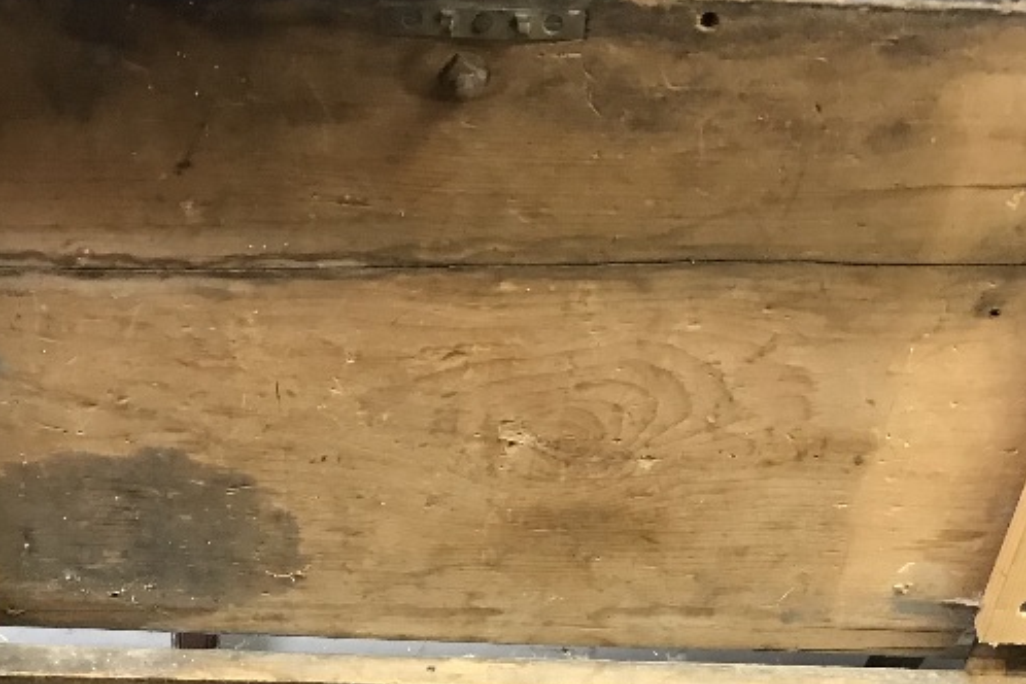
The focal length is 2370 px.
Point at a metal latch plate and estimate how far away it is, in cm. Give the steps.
Pixel: (487, 21)
Edge pixels: (384, 19), (584, 25)
Span in the image = sqrt((584 - 384)^2 + (25 - 19)^2) = 200 px
True span: about 8.7 cm
Distance = focal length * true span / span in the image = 2370 * 8.7 / 200 = 103.1 cm
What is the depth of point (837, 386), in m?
1.179
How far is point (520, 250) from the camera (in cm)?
111.9
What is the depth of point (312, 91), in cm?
105.4
